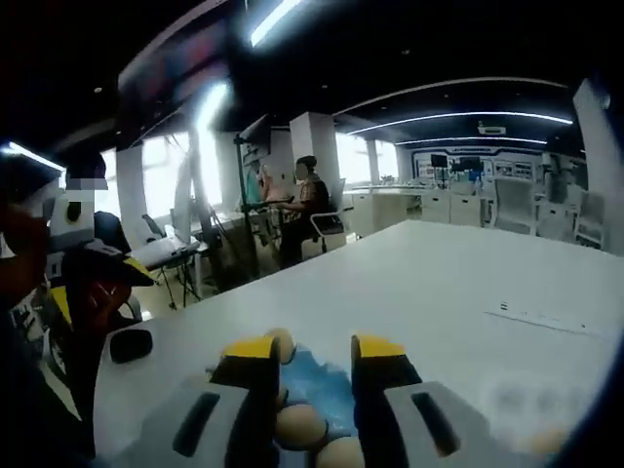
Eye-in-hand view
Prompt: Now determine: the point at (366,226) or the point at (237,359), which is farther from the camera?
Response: point at (366,226)

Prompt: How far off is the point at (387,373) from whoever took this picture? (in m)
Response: 0.06

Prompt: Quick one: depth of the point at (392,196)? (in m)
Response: 3.07

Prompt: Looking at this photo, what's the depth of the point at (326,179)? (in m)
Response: 4.20

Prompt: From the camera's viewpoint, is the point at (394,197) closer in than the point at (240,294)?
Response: no

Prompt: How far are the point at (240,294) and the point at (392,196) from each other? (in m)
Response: 3.12

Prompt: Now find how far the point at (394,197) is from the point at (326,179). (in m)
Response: 1.63

